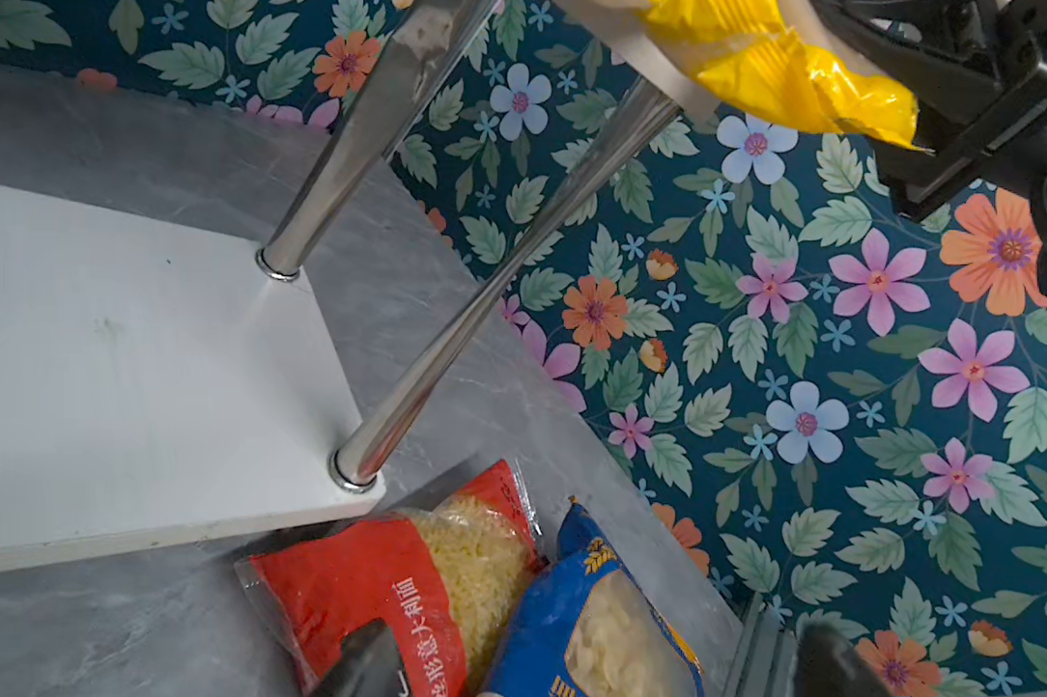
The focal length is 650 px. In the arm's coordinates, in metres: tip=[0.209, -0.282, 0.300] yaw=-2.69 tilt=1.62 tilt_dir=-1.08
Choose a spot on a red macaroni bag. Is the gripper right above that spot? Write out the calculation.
Red macaroni bag: pixel (432, 573)
Spot straight below the gripper: below the image
Gap right in the image ≈ 0.063 m
Gap up in the image ≈ 0.228 m
Image right, in the arm's axes = (cos(yaw), sin(yaw)) = (cos(-2.69), sin(-2.69)) = (-0.900, -0.436)
Image up, in the arm's axes = (-sin(yaw), cos(yaw)) = (0.436, -0.900)
Move = gap right * image right + gap up * image up = 0.063 * (-0.900, -0.436) + 0.228 * (0.436, -0.900) = (0.043, -0.233) m
New position = tip + move = (0.209, -0.282) + (0.043, -0.233) = (0.252, -0.515) m
Length of the move = sqrt(0.043^2 + (-0.233)^2) = 0.237 m
Lined up (within 0.02 m)? 0.237 >= 0.02, so no
